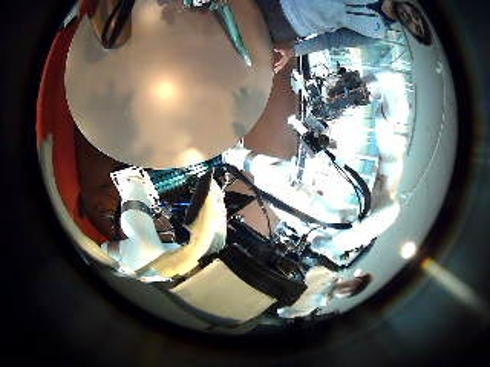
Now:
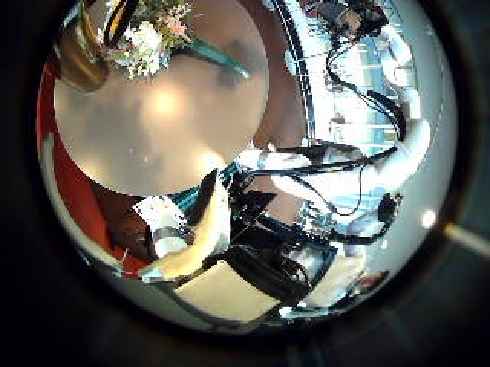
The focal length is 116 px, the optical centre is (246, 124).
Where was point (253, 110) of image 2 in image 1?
[250, 112]
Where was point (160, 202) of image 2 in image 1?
[138, 176]
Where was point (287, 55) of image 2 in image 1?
[293, 73]
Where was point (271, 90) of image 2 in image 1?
[271, 102]
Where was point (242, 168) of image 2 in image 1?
[228, 166]
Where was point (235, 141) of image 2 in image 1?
[226, 135]
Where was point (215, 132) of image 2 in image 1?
[210, 121]
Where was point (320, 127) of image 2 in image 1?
hidden
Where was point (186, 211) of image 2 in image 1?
[162, 194]
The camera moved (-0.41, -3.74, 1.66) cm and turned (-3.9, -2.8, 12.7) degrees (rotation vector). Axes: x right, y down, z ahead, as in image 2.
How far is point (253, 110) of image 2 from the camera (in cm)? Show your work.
Same point in image 1: (250, 112)
Lens distortion: small
Corrected for the turn = (250, 112) rotated by (3.9, 2.8, -12.7) degrees = (252, 103)
Shift in y = 103 - 110 = -7 px, too small to triangulate
Depth by eye: about 50.5 cm
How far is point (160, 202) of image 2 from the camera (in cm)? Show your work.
Same point in image 1: (138, 176)
Lens distortion: too large to triangulate
Depth by eye: about 28.1 cm
